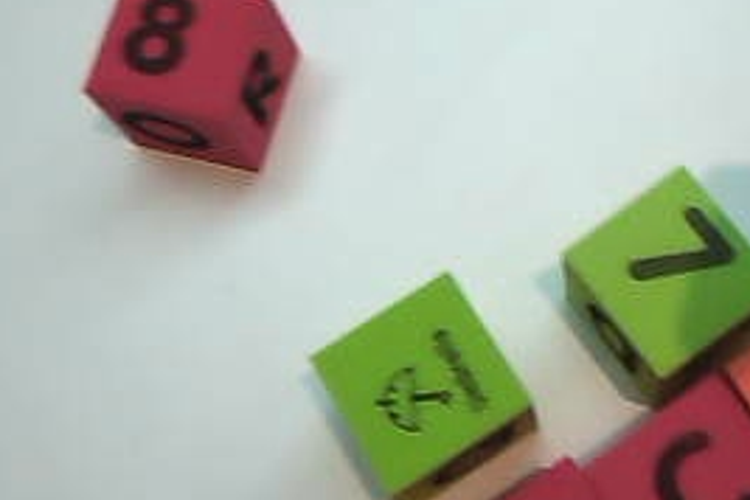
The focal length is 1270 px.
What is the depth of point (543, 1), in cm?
48.8
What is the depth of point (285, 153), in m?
0.472
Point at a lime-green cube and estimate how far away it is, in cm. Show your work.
Pixel: (422, 383)
Edge pixels: (376, 315), (470, 464)
Size in pixels = sqrt((470 - 376)^2 + (464 - 315)^2) = 176 px
True size ≈ 5.5 cm
Depth = focal length * true size / size in pixels = 1270 * 5.5 / 176 = 39.7 cm
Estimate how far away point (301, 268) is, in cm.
45.6
